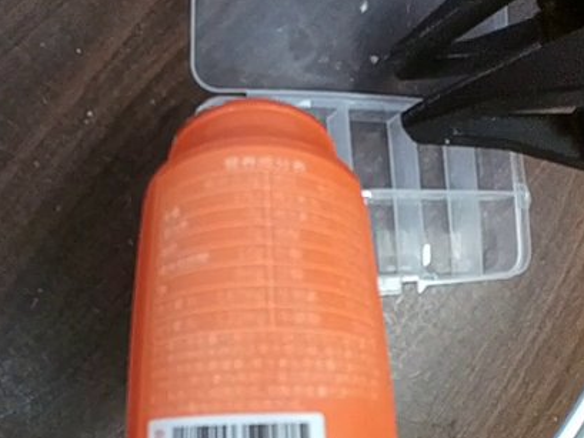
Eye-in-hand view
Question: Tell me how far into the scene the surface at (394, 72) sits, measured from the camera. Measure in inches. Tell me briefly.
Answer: Approximately 6.7 inches.

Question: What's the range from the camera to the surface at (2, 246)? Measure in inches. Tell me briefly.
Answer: That's 5.7 inches.

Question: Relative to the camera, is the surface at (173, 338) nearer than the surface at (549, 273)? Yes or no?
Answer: Yes

